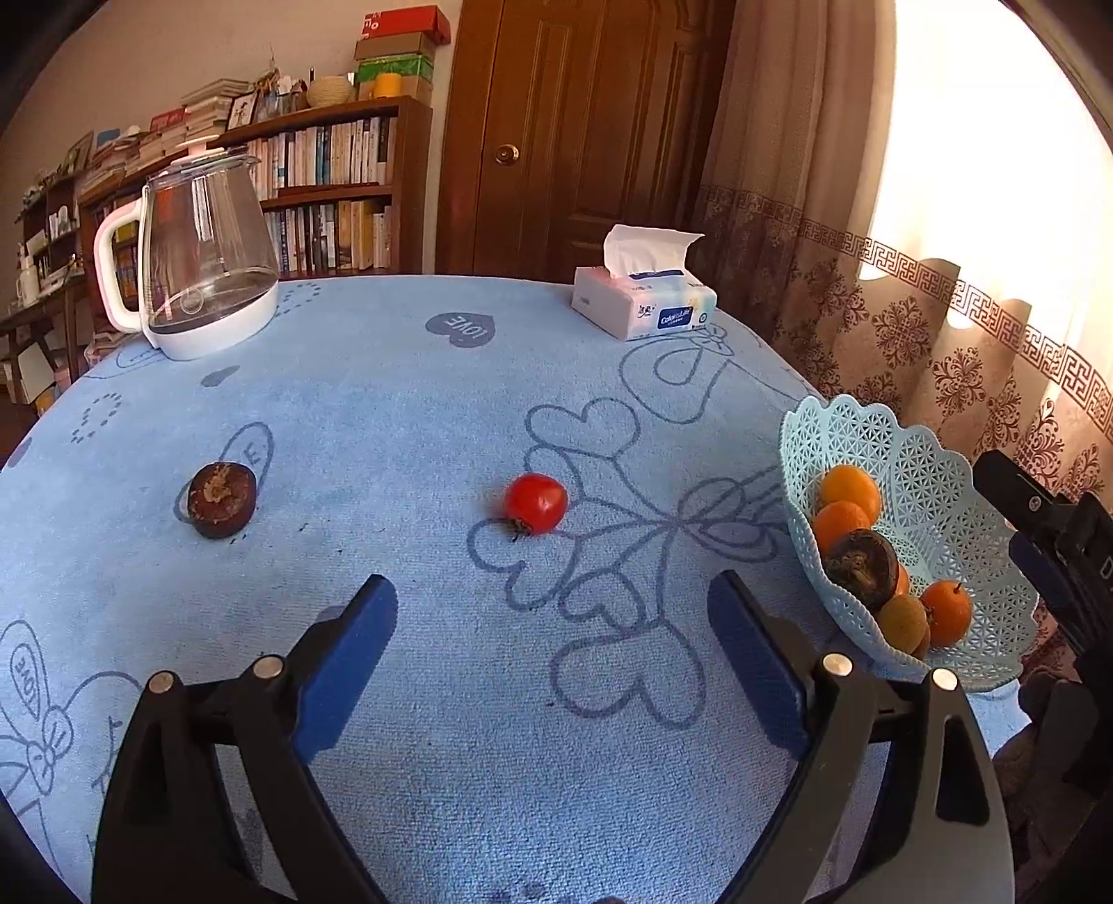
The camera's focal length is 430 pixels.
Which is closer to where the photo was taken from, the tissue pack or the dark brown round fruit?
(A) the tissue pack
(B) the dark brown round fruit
B

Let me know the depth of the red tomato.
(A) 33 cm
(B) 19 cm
B

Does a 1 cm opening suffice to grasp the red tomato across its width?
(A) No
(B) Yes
A

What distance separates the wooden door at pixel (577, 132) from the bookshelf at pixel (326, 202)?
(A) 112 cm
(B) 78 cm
B

